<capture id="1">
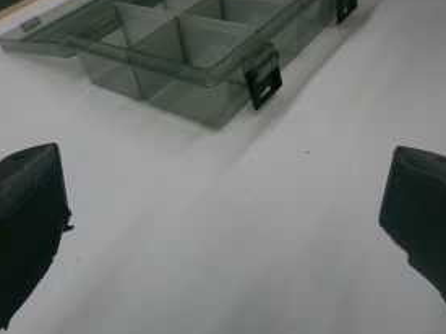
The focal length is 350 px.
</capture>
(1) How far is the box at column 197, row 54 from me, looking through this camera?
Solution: Estimated at 0.241 m.
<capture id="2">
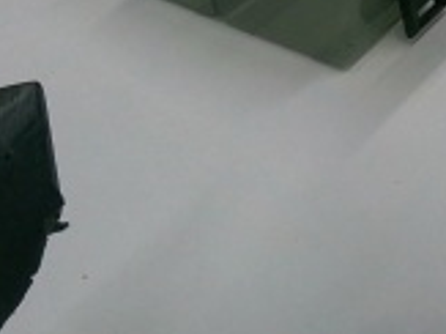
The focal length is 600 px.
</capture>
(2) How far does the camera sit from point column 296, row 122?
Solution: About 0.190 m from the camera.
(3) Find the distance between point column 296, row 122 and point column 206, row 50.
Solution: Approximately 0.057 m.
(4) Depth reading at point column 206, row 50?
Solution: Close to 0.229 m.
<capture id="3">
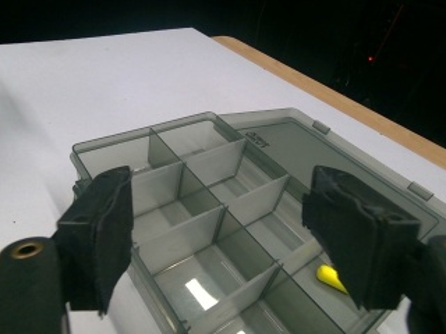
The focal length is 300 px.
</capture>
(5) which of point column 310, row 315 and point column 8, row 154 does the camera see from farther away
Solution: The farther one is point column 8, row 154.
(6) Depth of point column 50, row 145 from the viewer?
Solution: About 0.266 m.
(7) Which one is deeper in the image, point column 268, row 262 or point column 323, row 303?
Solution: Point column 323, row 303, it's more distant.
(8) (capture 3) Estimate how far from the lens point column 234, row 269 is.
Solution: It's about 0.205 m away.
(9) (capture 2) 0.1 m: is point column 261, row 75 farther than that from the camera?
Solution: yes
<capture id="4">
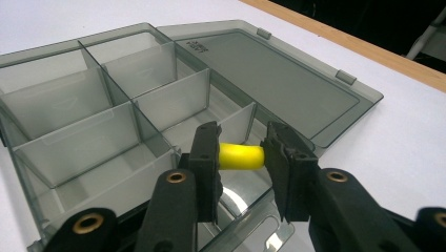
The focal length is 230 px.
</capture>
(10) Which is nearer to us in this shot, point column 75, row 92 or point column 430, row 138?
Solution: Looks like point column 75, row 92.
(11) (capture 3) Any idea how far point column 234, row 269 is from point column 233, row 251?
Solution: It comes to 0.014 m.
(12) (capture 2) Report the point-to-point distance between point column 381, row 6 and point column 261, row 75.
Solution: Somewhere around 0.048 m.
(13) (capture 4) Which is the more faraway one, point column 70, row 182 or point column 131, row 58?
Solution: It's point column 131, row 58.
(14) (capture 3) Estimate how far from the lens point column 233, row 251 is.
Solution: It's roughly 0.202 m from the lens.
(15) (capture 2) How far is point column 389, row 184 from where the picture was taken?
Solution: The depth is 0.164 m.
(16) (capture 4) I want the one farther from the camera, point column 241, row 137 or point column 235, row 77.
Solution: point column 235, row 77
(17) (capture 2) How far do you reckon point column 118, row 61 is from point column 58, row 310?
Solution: Approximately 0.109 m.
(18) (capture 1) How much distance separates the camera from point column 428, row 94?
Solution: Maybe 0.212 m.
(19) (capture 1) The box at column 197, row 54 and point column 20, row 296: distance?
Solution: Looks like 0.200 m.
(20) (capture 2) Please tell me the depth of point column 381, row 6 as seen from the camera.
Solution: Depth: 0.196 m.
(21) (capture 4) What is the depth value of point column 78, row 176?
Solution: That's 0.150 m.
